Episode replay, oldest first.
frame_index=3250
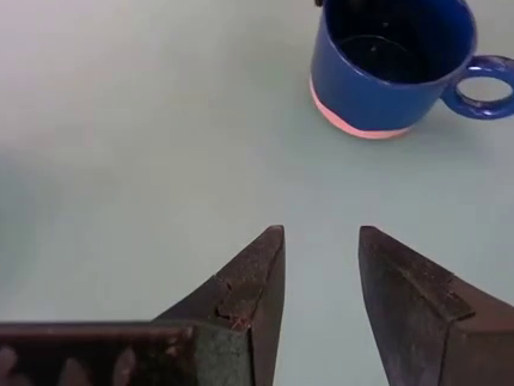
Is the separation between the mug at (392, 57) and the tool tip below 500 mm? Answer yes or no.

Yes

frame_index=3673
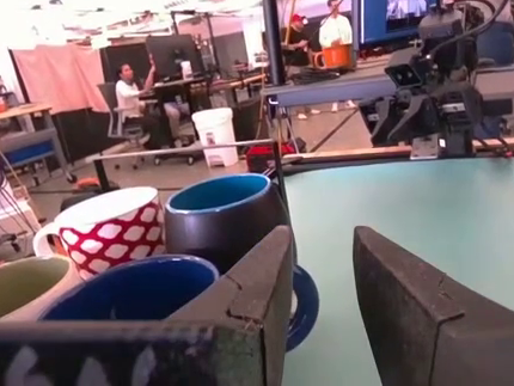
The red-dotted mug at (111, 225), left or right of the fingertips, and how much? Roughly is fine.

Looks like 146 mm to the left.

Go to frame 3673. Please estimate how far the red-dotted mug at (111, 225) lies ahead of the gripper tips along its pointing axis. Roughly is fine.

Looks like 168 mm.

